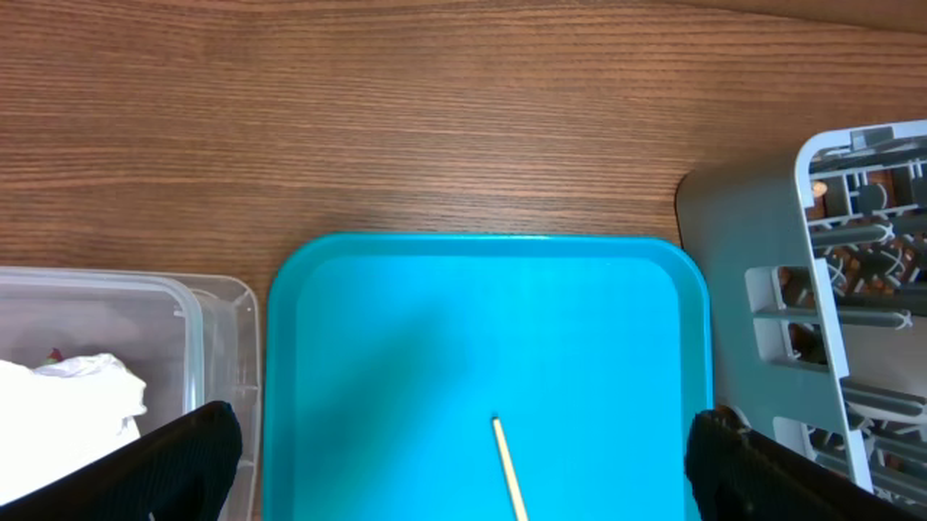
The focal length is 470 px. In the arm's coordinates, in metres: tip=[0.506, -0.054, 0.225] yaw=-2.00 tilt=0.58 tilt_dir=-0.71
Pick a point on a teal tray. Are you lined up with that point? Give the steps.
Teal tray: pixel (439, 332)
Going straight down, the gripper lands at: (403, 343)
Error right in the picture ≈ 0.024 m
Error up in the picture ≈ 0.008 m
Picture right, in the arm's axes = (cos(yaw), sin(yaw)) = (cos(-2.00), sin(-2.00)) = (-0.416, -0.909)
Picture up, in the arm's axes = (-sin(yaw), cos(yaw)) = (0.909, -0.416)
Move = error right × picture right + error up × picture up = 0.024 × (-0.416, -0.909) + 0.008 × (0.909, -0.416) = (-0.003, -0.025) m
New position = tip + move = (0.506, -0.054) + (-0.003, -0.025) = (0.503, -0.079) m
Distance to move = √((-0.003)² + (-0.025)²) = 0.025 m
Lined up (within 0.02 m)? 0.025 ≥ 0.02, so no
